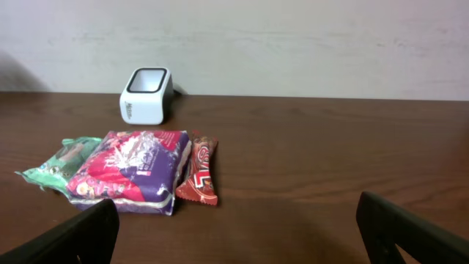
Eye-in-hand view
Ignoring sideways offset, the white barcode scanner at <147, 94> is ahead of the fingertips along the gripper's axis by 14.8 inches.
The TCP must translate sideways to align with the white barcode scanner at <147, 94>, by 6.6 inches left.
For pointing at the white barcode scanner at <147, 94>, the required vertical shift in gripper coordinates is down.
